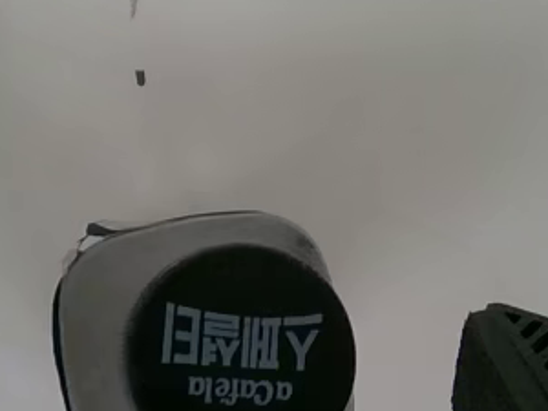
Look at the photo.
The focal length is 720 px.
[request] Can you tell how far point [115, 139] is from the camera? Report lengths in cm. A rough figure will do. Say it as you would aloud.
[reply] twenty-nine centimetres
[request] So is point [287, 37] further from the camera than 10 centimetres, would you say?
[reply] yes
[request] What is the Euclidean distance between point [110, 55] and point [115, 139]? Report lengths in cm. A rough figure will do. Say it as you would aloud.
[reply] four centimetres
